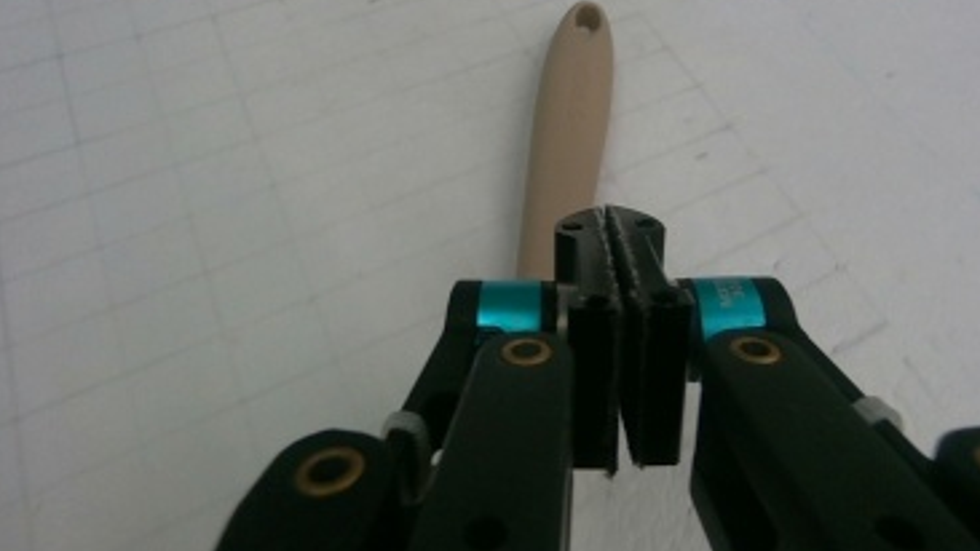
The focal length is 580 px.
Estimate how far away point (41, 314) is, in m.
0.150
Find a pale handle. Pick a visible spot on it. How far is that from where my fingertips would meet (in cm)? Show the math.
Where the fingertips would meet: at (589, 271), depth ≈ 11.2 cm
Pale handle: at (577, 81), depth ≈ 18.5 cm
Forward = object depth − fingertip depth = 18.5 − 11.2 = 7.3 cm
Right of the fingertips ≈ 0.2 cm
Down from the fingertips ≈ -5.6 cm
Straight-line distance = √(forward² + right² + down²) = √(7.3² + 0.2² + (-5.6)²) = 9.2 cm
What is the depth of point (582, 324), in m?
0.077
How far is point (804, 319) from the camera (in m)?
0.165
